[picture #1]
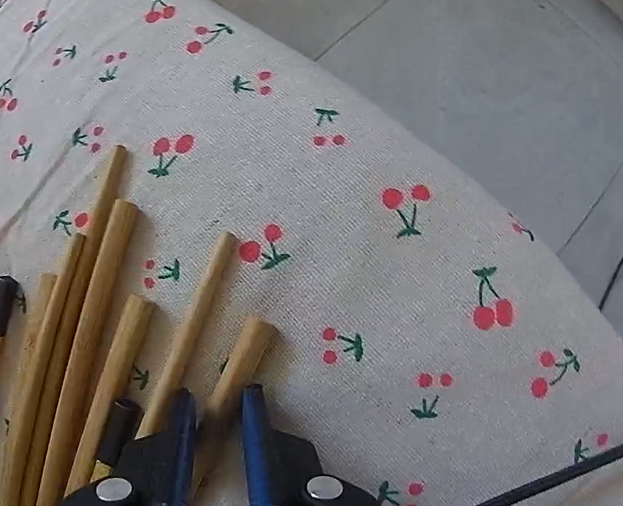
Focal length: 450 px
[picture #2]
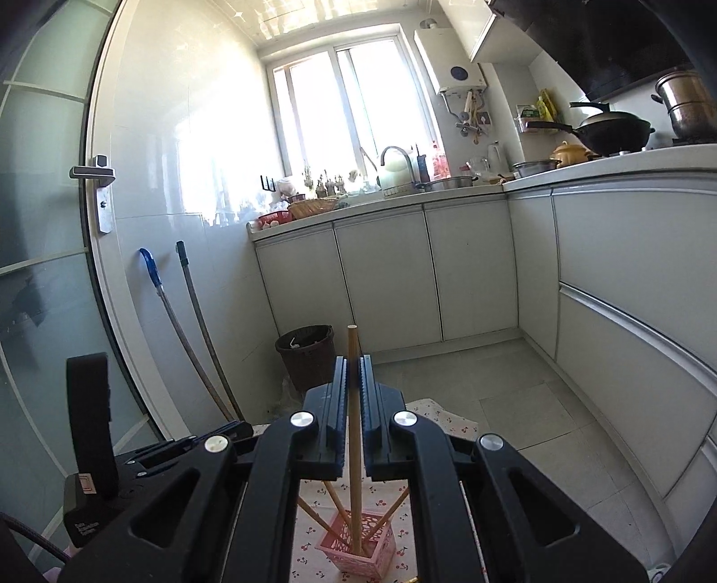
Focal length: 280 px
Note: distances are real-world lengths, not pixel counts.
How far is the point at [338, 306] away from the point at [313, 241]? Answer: 32.0 centimeters
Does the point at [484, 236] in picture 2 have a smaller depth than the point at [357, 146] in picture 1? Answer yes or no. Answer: no
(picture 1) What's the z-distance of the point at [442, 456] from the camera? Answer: 11.3 centimeters
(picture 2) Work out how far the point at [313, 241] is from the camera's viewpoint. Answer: 122.6 centimeters
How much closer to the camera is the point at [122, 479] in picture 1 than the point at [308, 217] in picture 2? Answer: 111.1 centimeters
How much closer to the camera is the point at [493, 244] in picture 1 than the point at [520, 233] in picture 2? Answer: 89.5 centimeters
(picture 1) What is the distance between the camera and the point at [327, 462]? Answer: 11.6 centimeters
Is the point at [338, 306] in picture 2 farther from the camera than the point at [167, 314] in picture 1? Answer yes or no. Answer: yes
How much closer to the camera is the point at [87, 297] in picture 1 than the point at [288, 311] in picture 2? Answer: 121.0 centimeters
